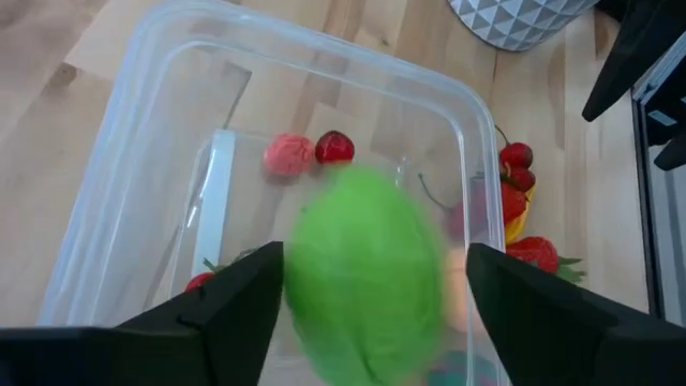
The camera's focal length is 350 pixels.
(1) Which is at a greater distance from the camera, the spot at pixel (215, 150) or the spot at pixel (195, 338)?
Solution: spot at pixel (215, 150)
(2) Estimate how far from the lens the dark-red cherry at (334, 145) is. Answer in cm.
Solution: 20
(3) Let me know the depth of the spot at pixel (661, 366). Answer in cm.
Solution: 5
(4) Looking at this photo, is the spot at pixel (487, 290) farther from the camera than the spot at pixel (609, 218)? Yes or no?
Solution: no
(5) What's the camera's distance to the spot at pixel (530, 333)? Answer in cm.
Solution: 8
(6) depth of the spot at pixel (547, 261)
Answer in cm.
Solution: 23
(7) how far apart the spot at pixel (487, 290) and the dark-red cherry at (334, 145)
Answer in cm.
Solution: 13
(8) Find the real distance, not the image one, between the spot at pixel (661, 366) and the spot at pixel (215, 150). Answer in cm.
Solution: 20
